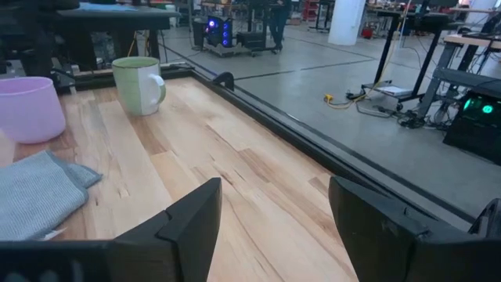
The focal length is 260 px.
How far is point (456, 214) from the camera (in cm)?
151.6
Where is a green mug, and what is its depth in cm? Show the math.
Pixel: (140, 84)
Edges: (133, 56), (147, 114)
Apparent size = √((147 - 133)² + (114 - 56)²) = 60 px
Real size ≈ 12.0 cm
Distance from the camera = focal length · real size / apparent size = 260 · 12.0 / 60 = 52.0 cm
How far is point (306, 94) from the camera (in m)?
3.240
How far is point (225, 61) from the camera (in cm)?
451.3
